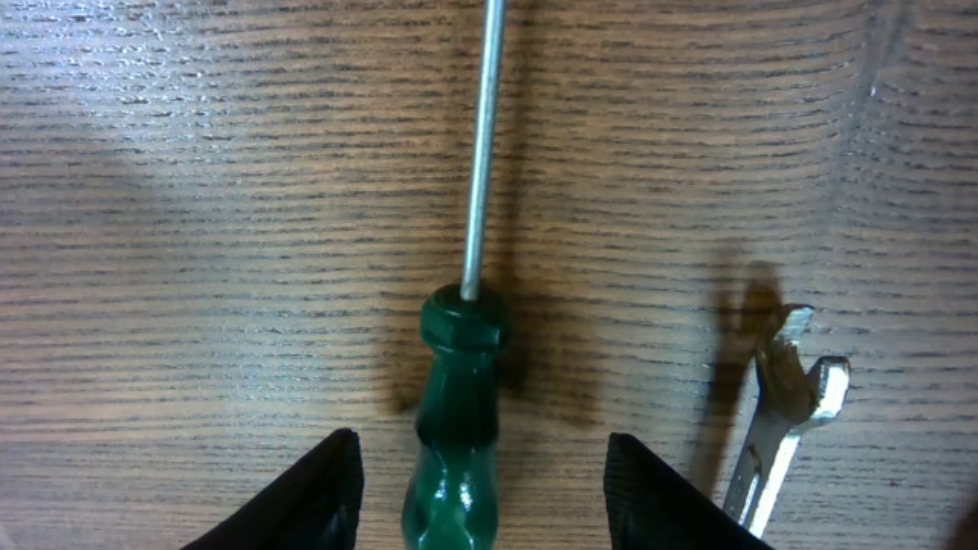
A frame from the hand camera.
To approach the small wrench near [783, 411] from its side facing away from the gripper, should you come in from the left or right, in the camera's view? Answer: right
Which way would a fan aimed from the small wrench near [783, 411] at the green screwdriver near [457, 436] push the air, left or right as seen by the camera? Answer: left
